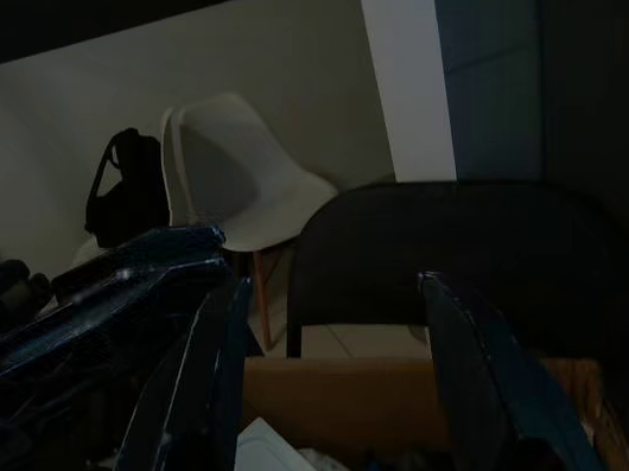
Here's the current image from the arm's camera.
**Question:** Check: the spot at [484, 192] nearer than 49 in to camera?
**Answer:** Yes.

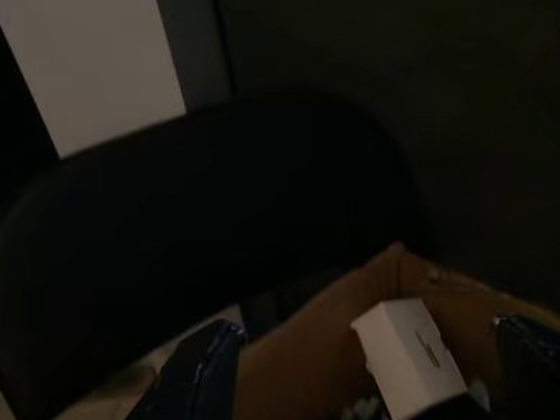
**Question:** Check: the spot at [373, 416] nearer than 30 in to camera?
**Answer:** Yes.

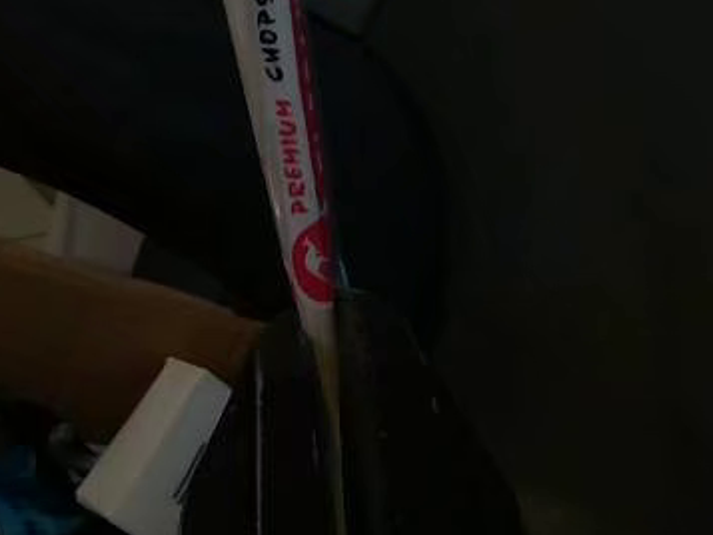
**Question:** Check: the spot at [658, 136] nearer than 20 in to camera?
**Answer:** Yes.

